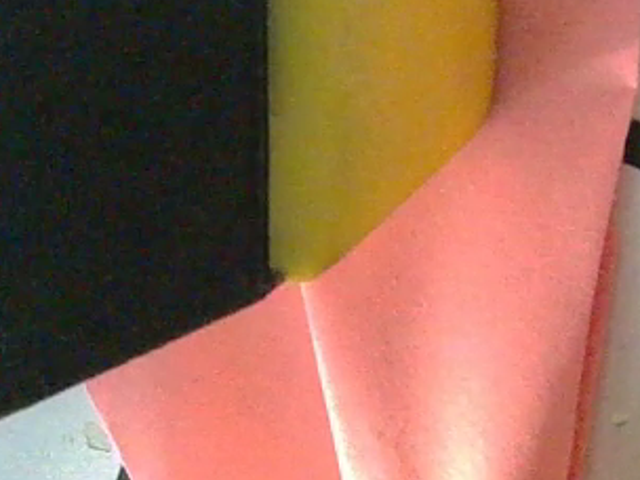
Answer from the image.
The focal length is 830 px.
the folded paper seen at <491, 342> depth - 8.7 centimetres
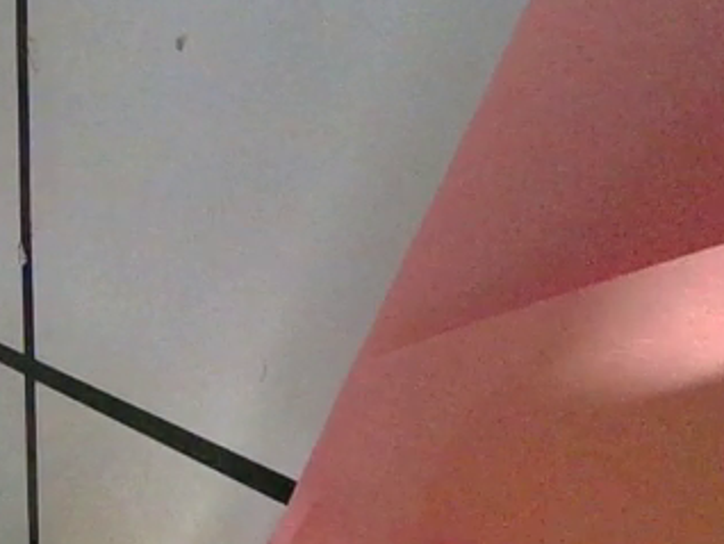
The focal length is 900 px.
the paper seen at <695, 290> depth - 7.4 centimetres
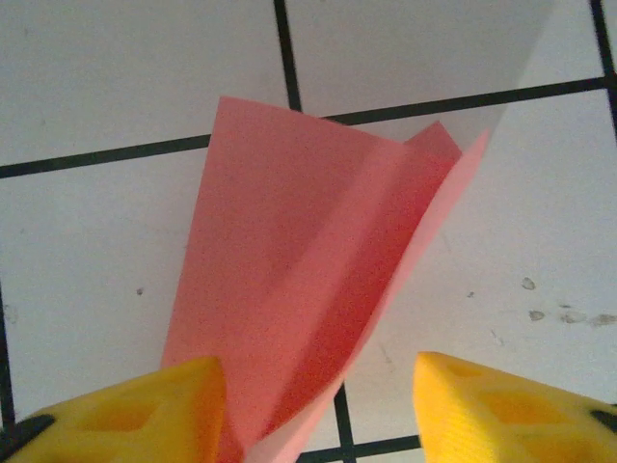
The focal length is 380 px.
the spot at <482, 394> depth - 6.9 centimetres
